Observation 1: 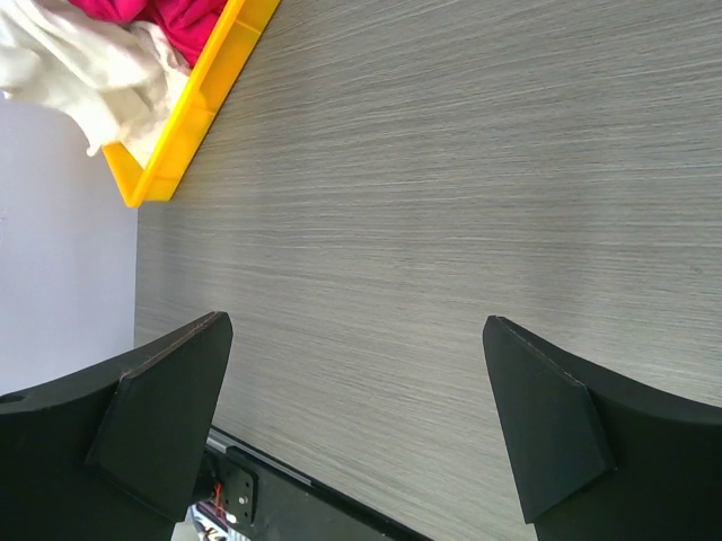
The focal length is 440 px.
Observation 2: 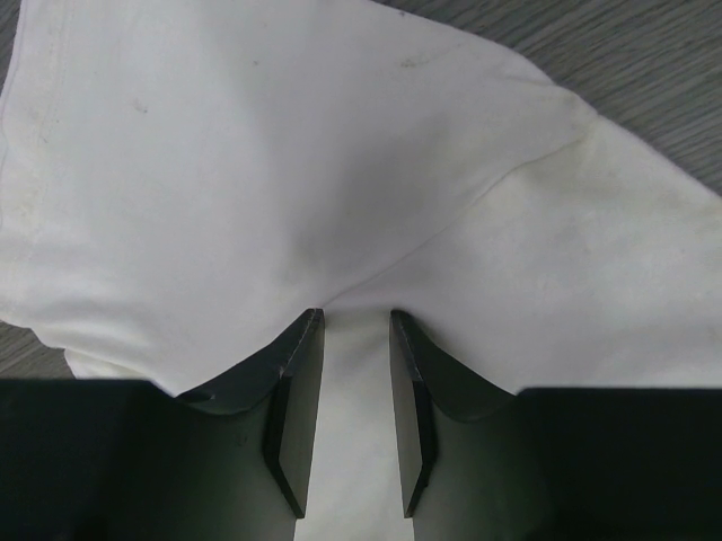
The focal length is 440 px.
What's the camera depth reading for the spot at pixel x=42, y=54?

6.7 inches

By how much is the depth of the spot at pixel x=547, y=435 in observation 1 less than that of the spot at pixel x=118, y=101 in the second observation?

2.6 inches

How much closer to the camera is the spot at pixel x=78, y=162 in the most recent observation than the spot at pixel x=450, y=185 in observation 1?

8.4 inches

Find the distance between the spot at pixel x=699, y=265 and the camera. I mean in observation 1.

11.1 inches

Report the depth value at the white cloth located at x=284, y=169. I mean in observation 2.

5.9 inches

